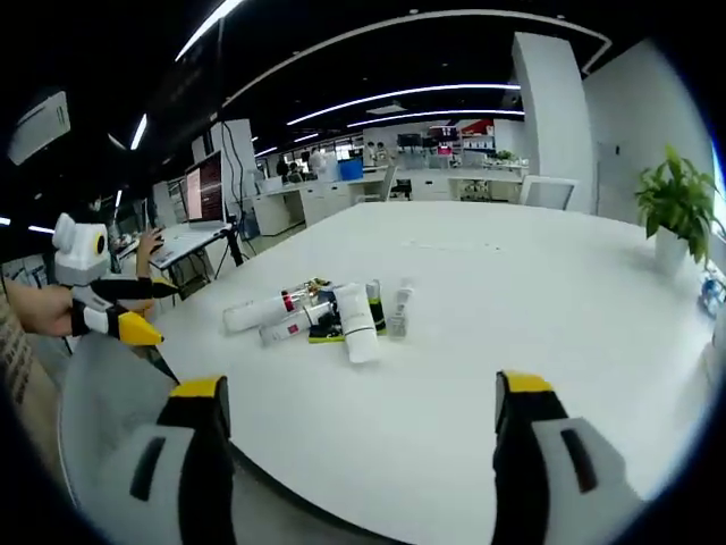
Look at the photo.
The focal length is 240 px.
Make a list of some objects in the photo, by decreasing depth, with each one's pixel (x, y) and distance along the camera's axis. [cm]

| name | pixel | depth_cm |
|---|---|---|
| computer monitor | [404, 140] | 478.8 |
| computer monitor | [441, 134] | 417.9 |
| white chair | [470, 159] | 410.8 |
| white chair | [437, 161] | 394.2 |
| blue box | [352, 169] | 289.5 |
| white chair | [387, 184] | 222.5 |
| white chair | [537, 191] | 87.3 |
| laptop | [202, 192] | 65.5 |
| computer monitor | [204, 187] | 63.9 |
| white squeeze tube | [248, 315] | 37.6 |
| white cylindrical bottle | [248, 315] | 37.6 |
| black and yellow pouch | [329, 329] | 35.7 |
| white cylindrical bottle | [304, 318] | 35.3 |
| clear plastic bottle | [396, 324] | 31.3 |
| white squeeze tube | [359, 328] | 30.6 |

